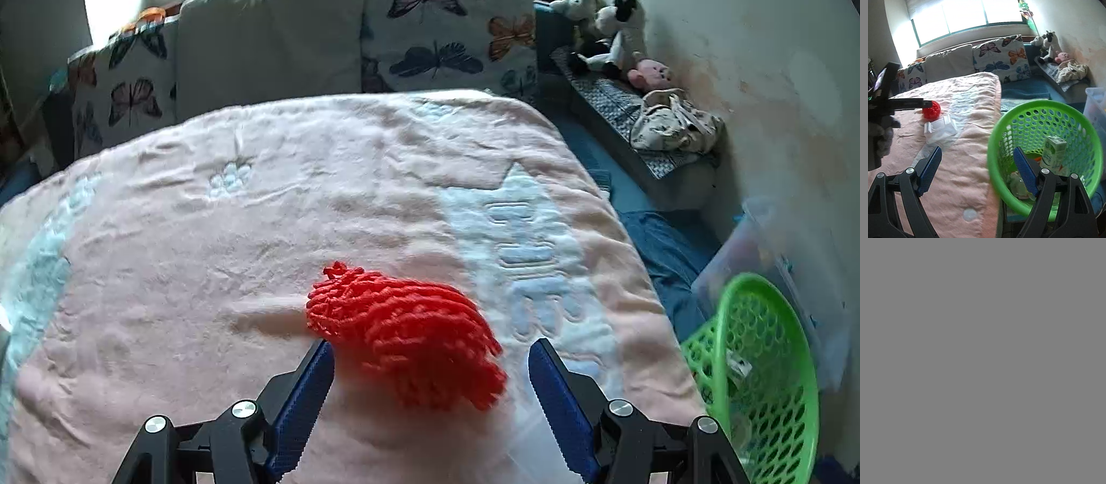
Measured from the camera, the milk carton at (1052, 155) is 10 inches away.
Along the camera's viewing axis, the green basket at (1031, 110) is 11 inches out.
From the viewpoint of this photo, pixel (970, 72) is 43 inches away.
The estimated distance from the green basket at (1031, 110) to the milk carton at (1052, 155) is 5 inches.
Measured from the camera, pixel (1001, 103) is 33 inches away.
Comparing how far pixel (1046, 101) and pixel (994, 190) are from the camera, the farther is pixel (1046, 101).
